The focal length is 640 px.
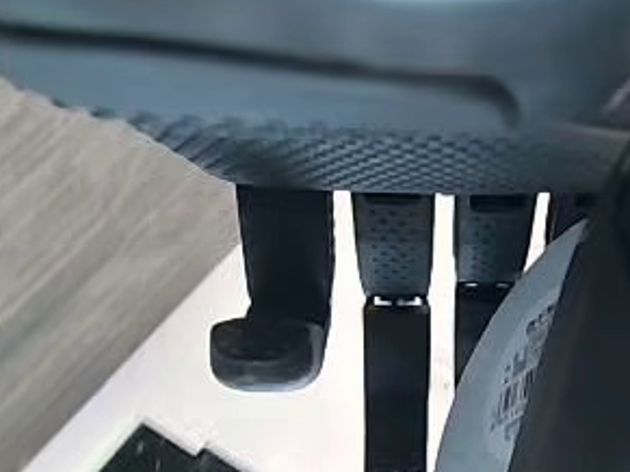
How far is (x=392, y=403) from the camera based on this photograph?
15.1 centimetres

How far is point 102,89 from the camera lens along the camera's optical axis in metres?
0.060

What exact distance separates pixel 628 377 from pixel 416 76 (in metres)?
0.028

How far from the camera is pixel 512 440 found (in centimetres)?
8.6

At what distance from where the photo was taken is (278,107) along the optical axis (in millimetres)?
59

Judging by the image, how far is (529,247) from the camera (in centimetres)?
13.9

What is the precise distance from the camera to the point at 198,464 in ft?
3.217

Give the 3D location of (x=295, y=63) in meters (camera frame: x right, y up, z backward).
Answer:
(-0.001, 0.012, -0.052)

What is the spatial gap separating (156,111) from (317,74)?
1.7 centimetres

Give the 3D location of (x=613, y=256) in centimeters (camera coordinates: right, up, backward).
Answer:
(2.3, -0.1, -4.8)

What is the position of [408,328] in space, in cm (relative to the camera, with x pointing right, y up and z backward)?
(2.2, -2.1, -15.3)

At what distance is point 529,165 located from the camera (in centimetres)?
8.6

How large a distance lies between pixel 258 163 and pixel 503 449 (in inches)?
2.21

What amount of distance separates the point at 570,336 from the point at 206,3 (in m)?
0.036

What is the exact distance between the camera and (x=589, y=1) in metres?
0.042

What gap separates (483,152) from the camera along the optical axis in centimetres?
8.5
